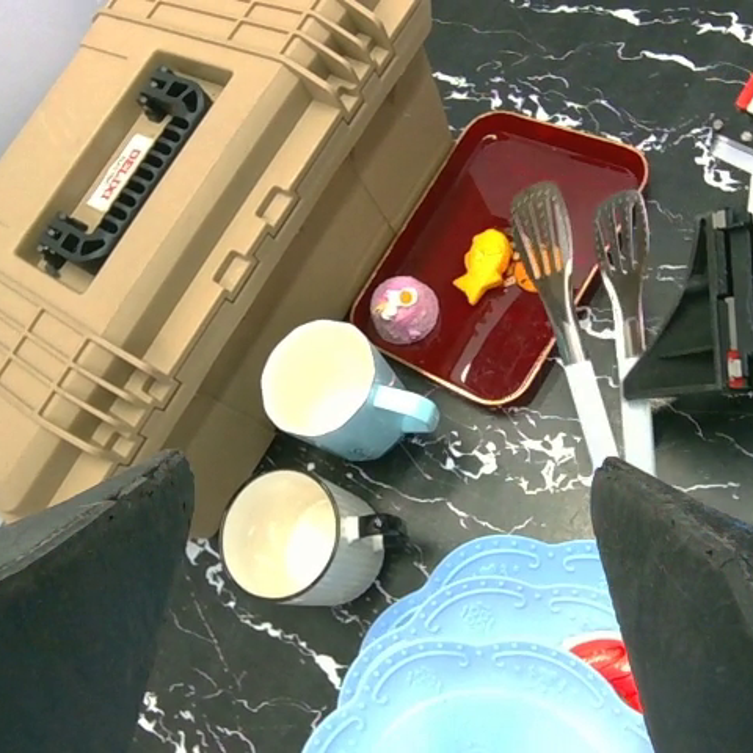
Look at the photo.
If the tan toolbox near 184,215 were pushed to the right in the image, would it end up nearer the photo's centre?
yes

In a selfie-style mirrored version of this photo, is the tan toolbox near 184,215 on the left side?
no

